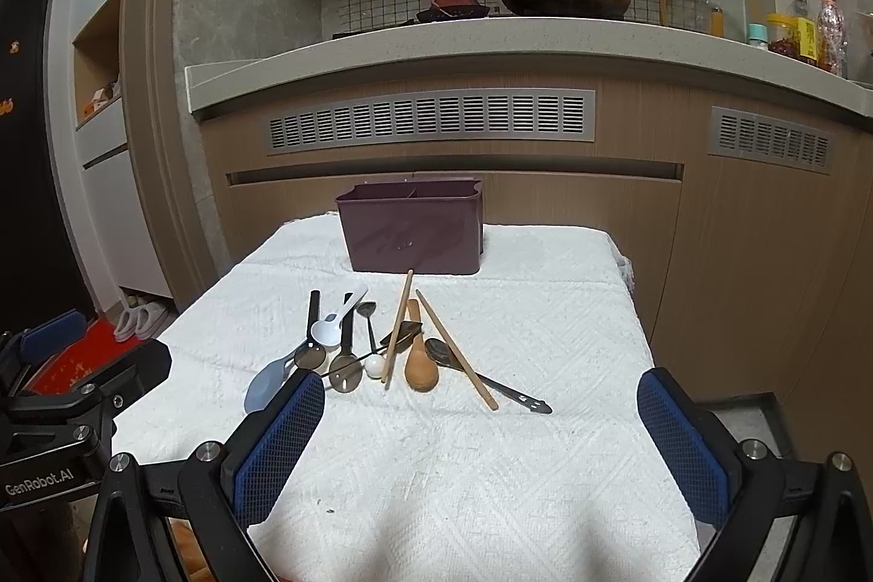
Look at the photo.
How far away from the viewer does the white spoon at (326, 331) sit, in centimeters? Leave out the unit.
37.1
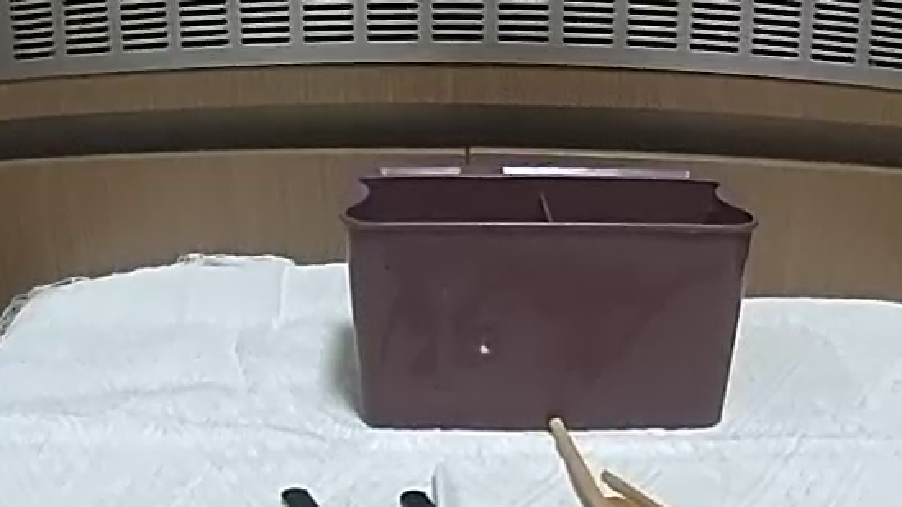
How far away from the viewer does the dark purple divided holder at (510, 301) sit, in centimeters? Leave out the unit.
45.2
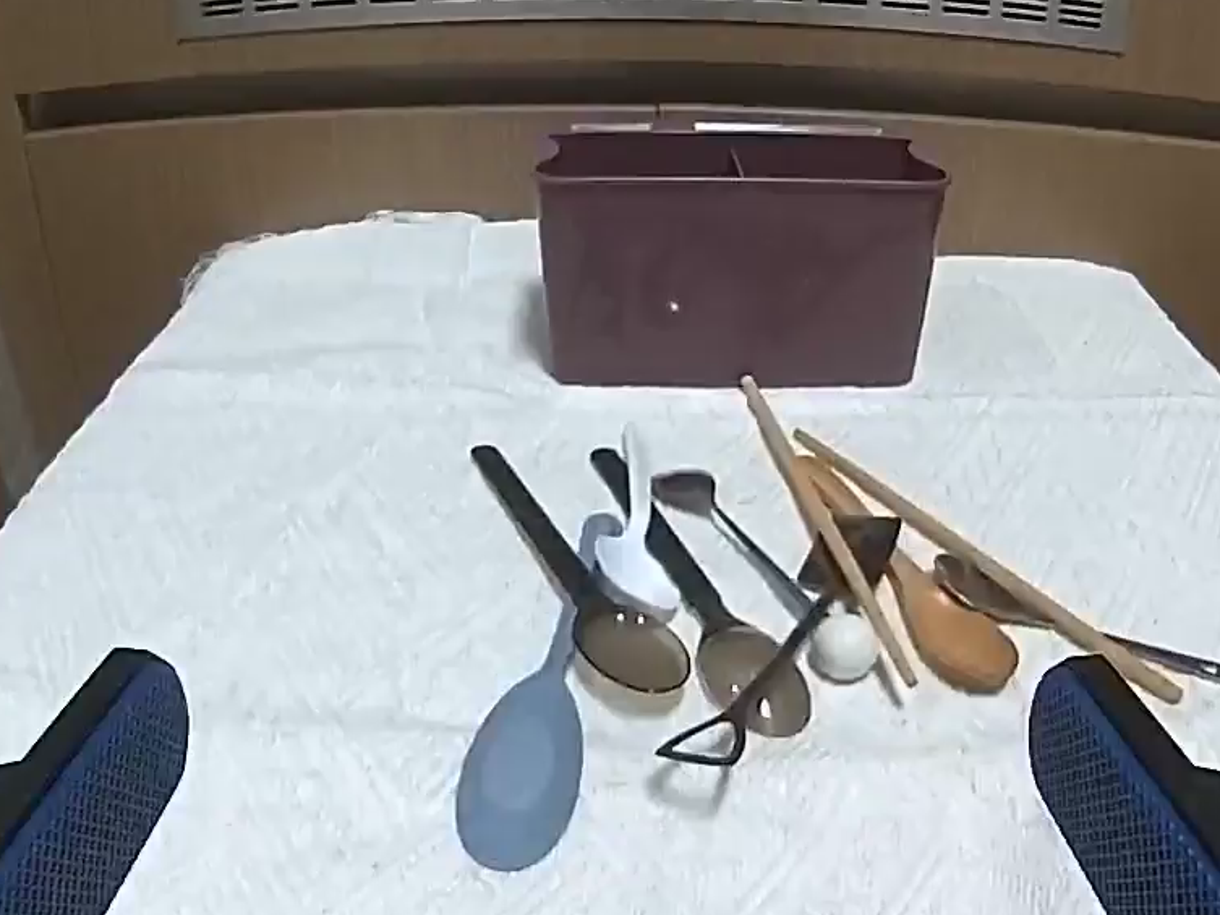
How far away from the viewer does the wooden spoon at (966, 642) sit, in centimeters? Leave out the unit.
31.2
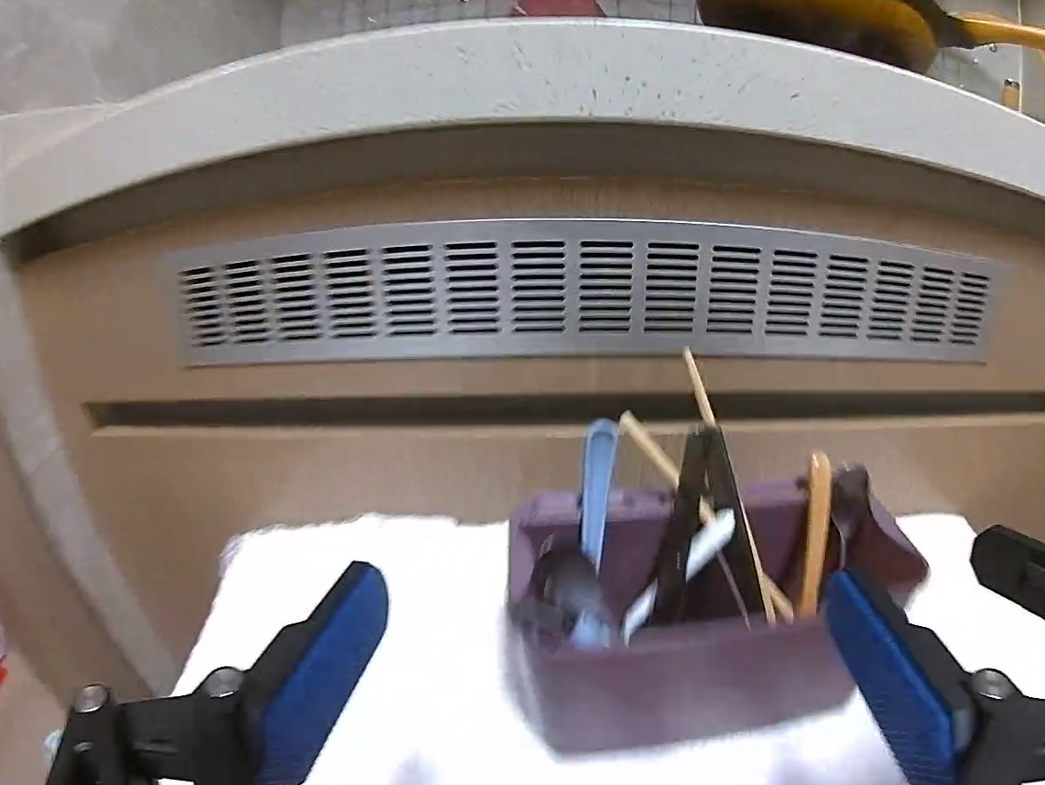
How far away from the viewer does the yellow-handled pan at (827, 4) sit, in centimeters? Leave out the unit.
38.6
